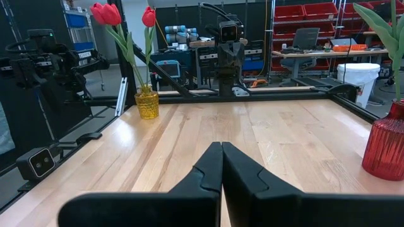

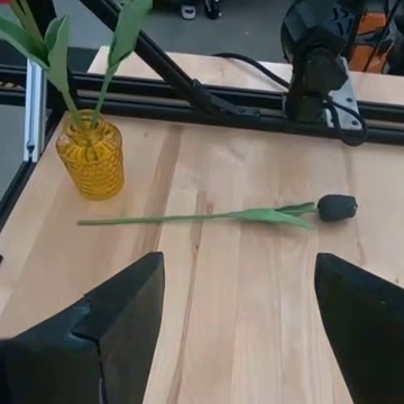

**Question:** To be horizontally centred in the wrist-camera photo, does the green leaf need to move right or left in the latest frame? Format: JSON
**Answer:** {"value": "right"}

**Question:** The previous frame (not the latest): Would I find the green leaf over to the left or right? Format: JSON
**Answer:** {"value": "right"}

